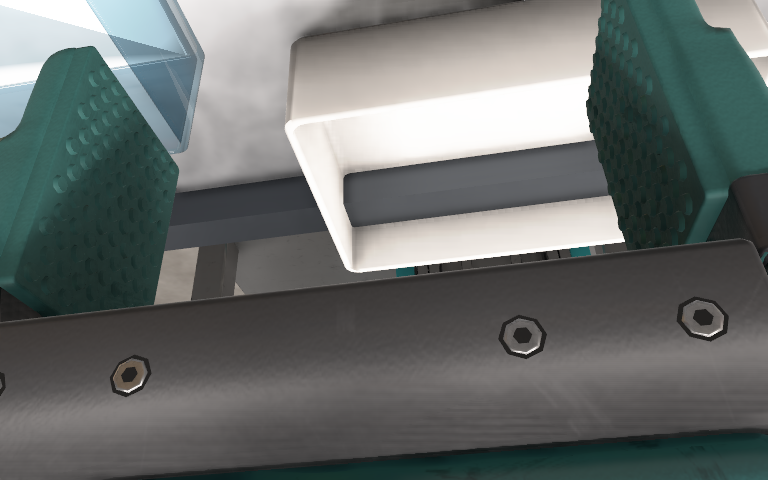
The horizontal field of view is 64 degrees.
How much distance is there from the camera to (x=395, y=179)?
14.09 inches

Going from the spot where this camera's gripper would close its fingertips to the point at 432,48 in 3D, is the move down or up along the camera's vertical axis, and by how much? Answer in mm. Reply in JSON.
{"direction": "up", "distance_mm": 49}

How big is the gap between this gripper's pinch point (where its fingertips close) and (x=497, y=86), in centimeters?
13.3

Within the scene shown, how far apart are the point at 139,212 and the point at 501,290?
8.8 cm

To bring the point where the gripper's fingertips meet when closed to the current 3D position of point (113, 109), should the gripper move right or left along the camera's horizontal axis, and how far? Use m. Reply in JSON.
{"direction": "left", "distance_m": 0.048}

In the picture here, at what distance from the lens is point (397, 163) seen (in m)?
0.360

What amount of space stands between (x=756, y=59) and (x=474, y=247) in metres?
0.164

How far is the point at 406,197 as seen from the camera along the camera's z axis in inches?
13.85

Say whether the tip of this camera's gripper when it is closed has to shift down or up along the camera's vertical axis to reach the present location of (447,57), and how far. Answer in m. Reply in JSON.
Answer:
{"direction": "up", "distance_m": 0.044}

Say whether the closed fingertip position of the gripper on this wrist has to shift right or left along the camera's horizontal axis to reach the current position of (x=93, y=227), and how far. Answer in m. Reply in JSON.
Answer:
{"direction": "left", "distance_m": 0.047}

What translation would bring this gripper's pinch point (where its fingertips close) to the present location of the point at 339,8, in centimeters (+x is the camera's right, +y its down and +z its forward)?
(-1.5, -7.0, 14.8)

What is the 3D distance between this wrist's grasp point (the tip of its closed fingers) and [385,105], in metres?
0.126

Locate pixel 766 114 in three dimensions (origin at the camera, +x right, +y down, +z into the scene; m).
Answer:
(0.051, -0.017, 0.081)

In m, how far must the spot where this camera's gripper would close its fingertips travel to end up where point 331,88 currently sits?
0.140

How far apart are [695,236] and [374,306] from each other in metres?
0.048

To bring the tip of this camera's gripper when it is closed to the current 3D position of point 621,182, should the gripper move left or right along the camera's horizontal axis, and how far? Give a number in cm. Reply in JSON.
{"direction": "right", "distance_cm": 4.9}

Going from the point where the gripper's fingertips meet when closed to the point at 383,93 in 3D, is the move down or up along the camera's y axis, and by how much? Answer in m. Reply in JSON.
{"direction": "up", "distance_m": 0.028}

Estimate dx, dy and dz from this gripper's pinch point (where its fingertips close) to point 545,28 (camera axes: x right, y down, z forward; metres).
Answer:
(0.073, -0.056, 0.133)

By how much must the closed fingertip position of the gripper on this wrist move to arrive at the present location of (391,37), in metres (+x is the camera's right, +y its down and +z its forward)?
(0.009, -0.057, 0.146)

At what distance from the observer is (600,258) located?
0.220 ft
